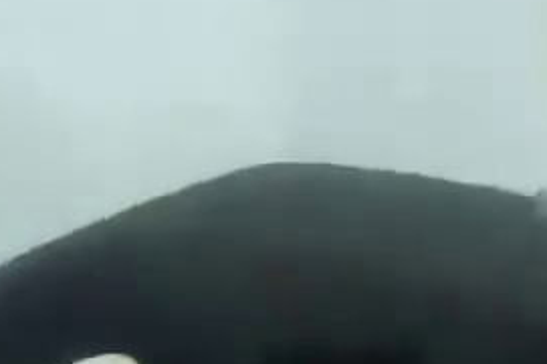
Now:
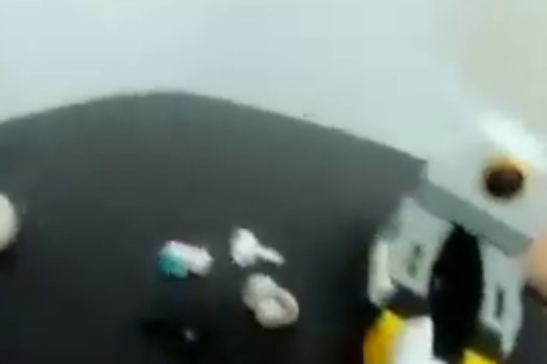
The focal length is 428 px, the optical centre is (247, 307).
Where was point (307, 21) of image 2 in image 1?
[428, 69]
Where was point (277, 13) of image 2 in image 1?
[392, 64]
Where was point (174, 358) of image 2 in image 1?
out of view
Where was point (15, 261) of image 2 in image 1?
out of view
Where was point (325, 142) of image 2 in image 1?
[482, 211]
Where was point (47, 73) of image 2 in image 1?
[152, 162]
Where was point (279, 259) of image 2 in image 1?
out of view
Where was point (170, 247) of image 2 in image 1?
out of view
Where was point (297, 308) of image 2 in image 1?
out of view
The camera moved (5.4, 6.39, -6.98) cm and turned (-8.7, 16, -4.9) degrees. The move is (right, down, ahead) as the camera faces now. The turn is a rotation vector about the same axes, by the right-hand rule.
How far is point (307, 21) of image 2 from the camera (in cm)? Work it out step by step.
Match in image 1: (428, 69)
Lens distortion: too large to triangulate
Estimated depth ≈ 59.7 cm
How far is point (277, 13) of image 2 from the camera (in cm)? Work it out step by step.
Match in image 1: (392, 64)
Lens distortion: too large to triangulate
Estimated depth ≈ 60.9 cm
